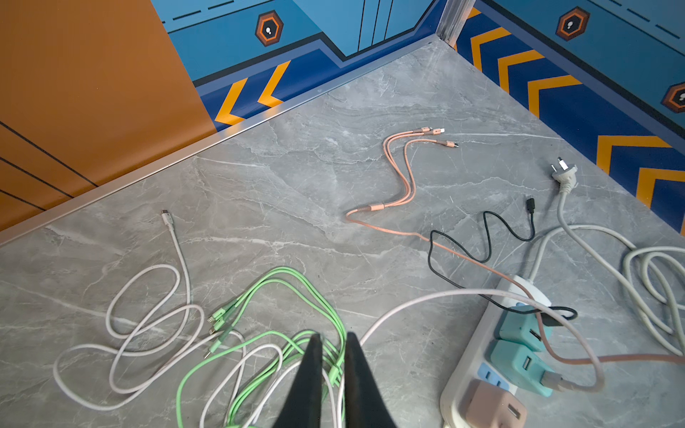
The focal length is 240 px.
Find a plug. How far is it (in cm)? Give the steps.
Location: (564, 176)
Endpoints: (564, 161), (564, 192)
Apparent size = 192 - 161 = 31 px
Actual size ≈ 4.9 cm
Depth = focal length × actual size / apparent size = 240 × 4.9 / 31 = 37.9 cm
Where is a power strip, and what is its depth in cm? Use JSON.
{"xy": [474, 367], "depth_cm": 26.9}
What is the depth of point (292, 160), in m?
0.402
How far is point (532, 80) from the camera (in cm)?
51.7
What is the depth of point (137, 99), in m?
0.331
